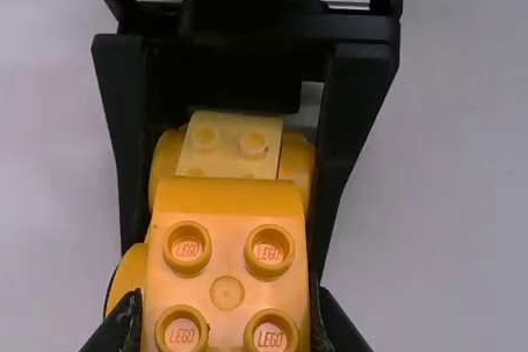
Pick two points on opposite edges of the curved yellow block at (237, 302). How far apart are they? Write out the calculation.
Physical size: about 3.2 cm
Opposite edges: (144, 302), (308, 302)
Size in pixels = 308 - 144 = 164 px
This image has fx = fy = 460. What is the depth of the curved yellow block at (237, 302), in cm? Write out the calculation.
Depth = focal length * physical size / size in pixels = 460 * 3.2 / 164 = 9.0 cm
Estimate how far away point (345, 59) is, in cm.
13.3
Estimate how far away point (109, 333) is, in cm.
7.3
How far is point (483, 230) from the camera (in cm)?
17.5
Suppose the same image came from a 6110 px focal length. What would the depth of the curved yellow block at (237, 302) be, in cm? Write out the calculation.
Depth = focal length * physical size / size in pixels = 6110 * 3.2 / 164 = 119.2 cm
